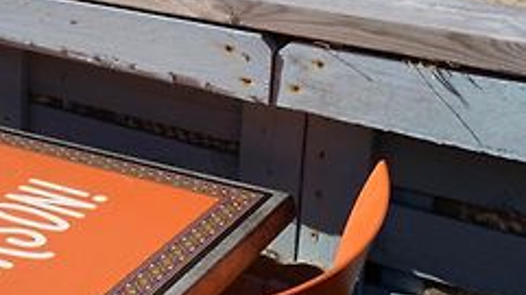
**check: width of the wooden post at pixel (273, 160) < 0.2 feet?
[A] No [B] Yes**
A

**distance camera the white painted wood plank at pixel (29, 22)
[A] 41.6 feet [B] 15.7 feet [C] 25.5 feet [D] 9.6 feet**
D

**In this picture, how far from the camera is the wooden post at pixel (273, 160)?
[A] 9.0 feet [B] 6.0 feet [C] 13.5 feet [D] 20.4 feet**
A

